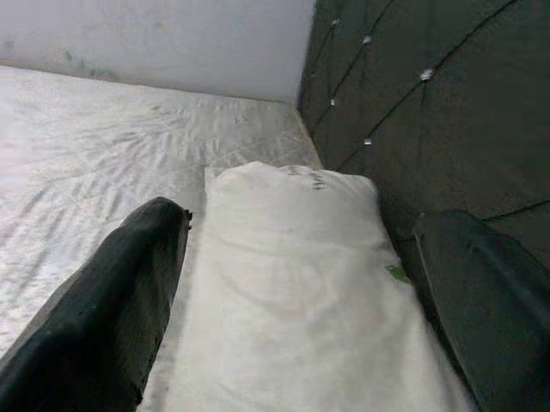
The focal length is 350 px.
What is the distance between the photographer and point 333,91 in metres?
0.918

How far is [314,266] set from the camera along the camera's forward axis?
1.378 ft

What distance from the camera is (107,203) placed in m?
0.699

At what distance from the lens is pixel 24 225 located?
614 mm

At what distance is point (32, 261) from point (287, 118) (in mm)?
853

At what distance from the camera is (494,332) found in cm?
7.0

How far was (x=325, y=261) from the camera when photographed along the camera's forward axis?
0.427 m

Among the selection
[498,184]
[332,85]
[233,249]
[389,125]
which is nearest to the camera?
[498,184]

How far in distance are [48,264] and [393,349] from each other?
1.712 feet

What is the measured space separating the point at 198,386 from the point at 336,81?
2.557 ft

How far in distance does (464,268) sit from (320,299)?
1.044ft

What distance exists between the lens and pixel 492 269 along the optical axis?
0.070 metres

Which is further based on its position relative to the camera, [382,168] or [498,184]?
[382,168]

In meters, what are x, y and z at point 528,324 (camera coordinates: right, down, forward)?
(0.044, 0.021, 0.061)

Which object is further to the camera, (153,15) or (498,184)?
(153,15)

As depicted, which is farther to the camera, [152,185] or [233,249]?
[152,185]

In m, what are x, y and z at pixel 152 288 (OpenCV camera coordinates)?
(-0.026, 0.018, 0.074)

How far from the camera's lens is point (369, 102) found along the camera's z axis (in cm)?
70.6

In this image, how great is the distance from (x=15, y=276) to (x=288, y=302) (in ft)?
1.411

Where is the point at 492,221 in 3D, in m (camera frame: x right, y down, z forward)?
(0.239, 0.021, 0.386)

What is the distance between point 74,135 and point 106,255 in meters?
0.974

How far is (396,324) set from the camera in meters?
0.374

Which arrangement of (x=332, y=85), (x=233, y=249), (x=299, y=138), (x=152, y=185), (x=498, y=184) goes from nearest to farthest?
(x=498, y=184), (x=233, y=249), (x=152, y=185), (x=332, y=85), (x=299, y=138)
